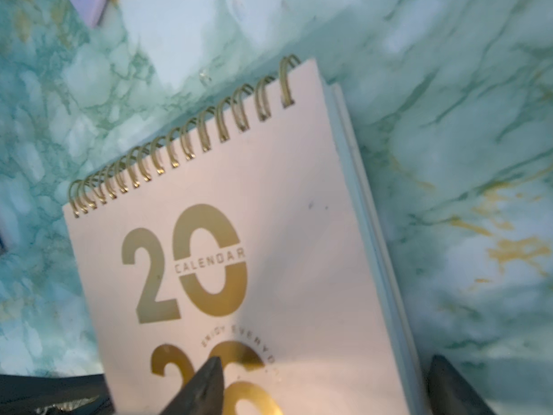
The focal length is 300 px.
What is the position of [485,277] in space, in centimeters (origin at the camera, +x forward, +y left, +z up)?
(7.4, -5.6, -1.8)

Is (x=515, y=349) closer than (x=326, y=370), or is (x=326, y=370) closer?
(x=515, y=349)

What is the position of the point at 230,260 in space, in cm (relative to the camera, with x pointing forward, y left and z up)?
(11.0, 1.5, -1.7)

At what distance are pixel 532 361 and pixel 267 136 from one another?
0.307 feet

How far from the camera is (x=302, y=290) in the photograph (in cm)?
9.5

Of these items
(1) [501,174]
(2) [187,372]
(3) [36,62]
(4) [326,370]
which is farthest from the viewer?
(3) [36,62]

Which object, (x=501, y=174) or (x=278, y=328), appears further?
(x=278, y=328)

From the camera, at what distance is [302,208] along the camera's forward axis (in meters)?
0.090

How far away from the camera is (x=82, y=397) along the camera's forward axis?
18.4cm

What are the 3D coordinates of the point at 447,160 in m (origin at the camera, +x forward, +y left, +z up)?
(0.073, -0.044, 0.011)

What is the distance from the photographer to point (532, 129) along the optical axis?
0.061 meters

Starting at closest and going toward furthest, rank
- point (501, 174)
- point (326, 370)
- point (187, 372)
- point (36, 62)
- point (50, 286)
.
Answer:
point (501, 174), point (326, 370), point (187, 372), point (36, 62), point (50, 286)

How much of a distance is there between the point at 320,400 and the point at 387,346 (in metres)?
0.034

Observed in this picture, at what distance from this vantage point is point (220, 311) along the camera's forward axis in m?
0.118

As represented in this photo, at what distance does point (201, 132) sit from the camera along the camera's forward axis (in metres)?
0.106

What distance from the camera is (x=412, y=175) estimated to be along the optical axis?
0.257 ft

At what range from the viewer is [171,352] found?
13.9cm

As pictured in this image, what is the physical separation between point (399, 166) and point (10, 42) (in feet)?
0.653

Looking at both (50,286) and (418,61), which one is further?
(50,286)

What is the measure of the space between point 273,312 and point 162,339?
0.212 feet

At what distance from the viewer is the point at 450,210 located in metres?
0.075

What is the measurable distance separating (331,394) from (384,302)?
0.037 metres

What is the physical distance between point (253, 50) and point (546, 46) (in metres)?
0.076
